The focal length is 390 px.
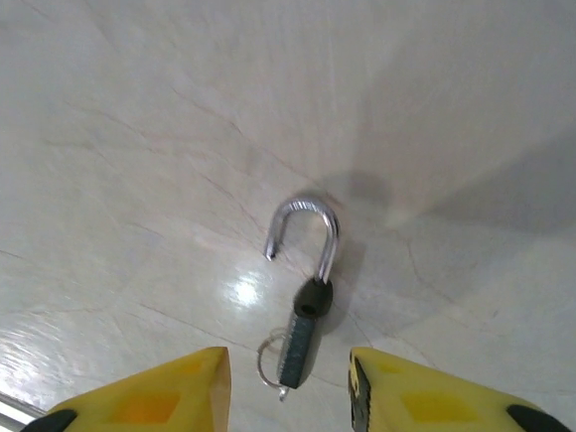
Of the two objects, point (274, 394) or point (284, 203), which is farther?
point (274, 394)

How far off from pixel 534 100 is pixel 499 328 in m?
0.079

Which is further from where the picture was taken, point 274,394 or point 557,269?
point 274,394

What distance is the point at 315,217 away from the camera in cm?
14.8

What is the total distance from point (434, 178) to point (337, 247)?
43mm

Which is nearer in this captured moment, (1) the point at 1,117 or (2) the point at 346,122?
(2) the point at 346,122

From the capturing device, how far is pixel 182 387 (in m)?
0.071

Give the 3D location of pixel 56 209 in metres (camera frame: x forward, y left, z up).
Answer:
(0.178, 0.108, 0.003)

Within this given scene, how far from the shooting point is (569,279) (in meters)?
0.131

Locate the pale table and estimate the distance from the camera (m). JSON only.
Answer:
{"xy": [119, 131], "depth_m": 0.159}

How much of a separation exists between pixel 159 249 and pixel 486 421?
0.461 feet

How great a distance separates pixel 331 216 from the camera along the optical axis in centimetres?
14.5

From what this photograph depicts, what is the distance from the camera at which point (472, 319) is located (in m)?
0.142

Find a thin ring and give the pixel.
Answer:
[266, 362]

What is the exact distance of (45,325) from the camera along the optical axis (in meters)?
0.200

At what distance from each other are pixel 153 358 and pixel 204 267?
0.192 feet

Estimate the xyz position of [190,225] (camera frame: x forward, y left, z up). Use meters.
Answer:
(0.162, 0.041, -0.004)

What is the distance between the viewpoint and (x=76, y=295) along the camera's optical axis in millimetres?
189

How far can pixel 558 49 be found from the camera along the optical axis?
116 mm
